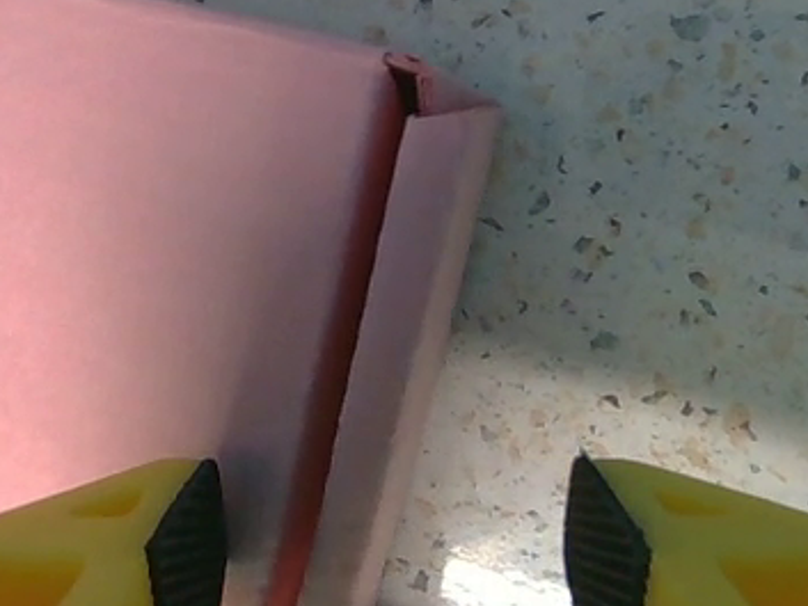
How do I get my jaws over to the pink paper box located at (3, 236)? Need all three directions.
left 4.5 cm / up 2.0 cm / forward 2.1 cm
